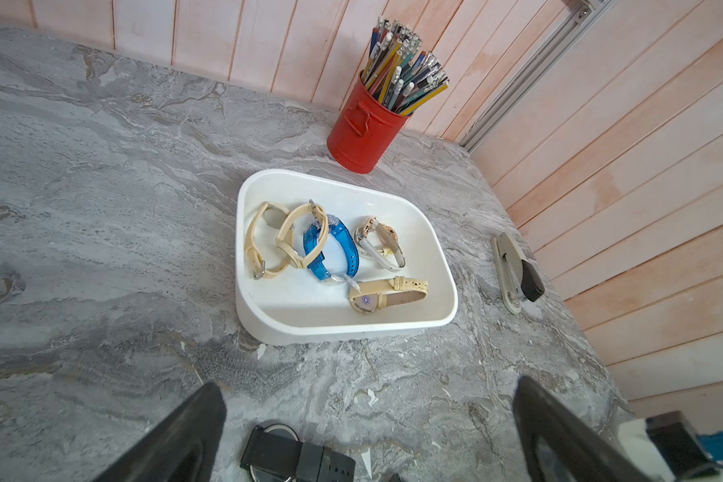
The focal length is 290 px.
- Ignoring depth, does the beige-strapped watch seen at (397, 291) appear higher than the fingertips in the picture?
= Yes
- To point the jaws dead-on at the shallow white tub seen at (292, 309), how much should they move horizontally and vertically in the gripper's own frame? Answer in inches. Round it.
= left 3, down 5
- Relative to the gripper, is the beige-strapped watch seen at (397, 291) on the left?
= No
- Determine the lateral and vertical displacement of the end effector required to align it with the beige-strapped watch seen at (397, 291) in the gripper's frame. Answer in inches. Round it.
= right 1, down 4
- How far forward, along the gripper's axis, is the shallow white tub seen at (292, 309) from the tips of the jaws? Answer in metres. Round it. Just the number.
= 0.16
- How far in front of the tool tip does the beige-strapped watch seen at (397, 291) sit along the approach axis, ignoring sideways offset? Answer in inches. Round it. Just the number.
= 7
